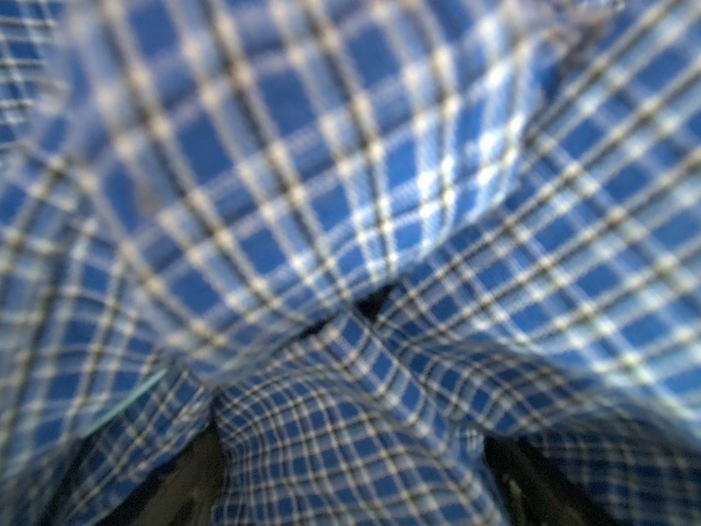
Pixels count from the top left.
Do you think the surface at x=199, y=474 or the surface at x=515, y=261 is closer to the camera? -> The surface at x=515, y=261.
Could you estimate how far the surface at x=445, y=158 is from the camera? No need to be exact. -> 0.05 metres.
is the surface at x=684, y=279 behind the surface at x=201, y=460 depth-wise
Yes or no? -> No.
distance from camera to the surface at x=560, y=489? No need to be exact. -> 0.06 metres.
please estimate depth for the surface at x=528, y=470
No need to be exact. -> 0.07 metres.
